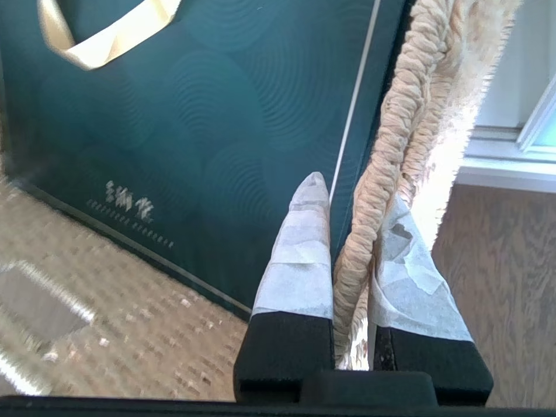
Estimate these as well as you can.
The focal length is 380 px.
Out of the point at [110, 86] and the point at [246, 147], closest to the camera is the point at [246, 147].
The point at [74, 92] lies at roughly 23.9 cm from the camera.
The point at [182, 54] lies at roughly 18.9 cm from the camera.
From the lens, the point at [60, 135] is about 25.3 cm away.
Judging by eye, the point at [267, 145] is 17.8 cm from the camera.
The picture puts the point at [142, 20] at a depth of 19.5 cm.
The real-world distance between the point at [182, 54] and the point at [74, 92] is approximately 9.2 cm.
